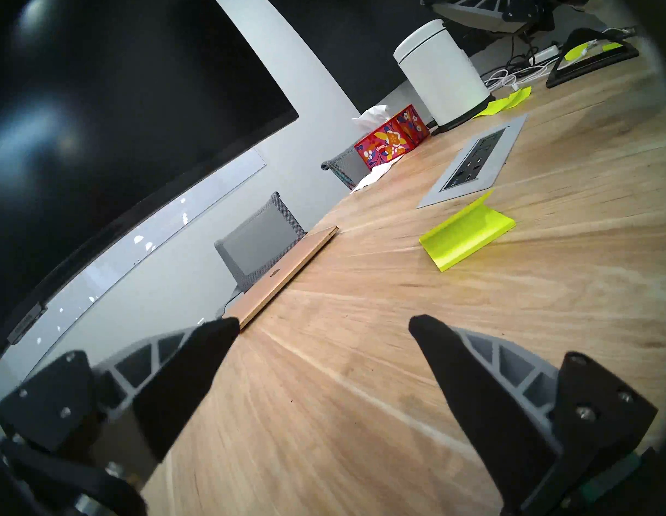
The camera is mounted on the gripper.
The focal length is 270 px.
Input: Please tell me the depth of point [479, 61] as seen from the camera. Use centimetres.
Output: It's about 92.4 cm away.
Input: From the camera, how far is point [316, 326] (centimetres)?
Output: That's 31.1 cm.
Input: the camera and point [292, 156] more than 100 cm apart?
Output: yes
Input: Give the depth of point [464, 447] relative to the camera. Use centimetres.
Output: I'd say 11.5 cm.
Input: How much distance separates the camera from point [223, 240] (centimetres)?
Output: 133.9 cm from the camera.
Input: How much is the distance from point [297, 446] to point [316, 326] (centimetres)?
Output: I get 14.1 cm.
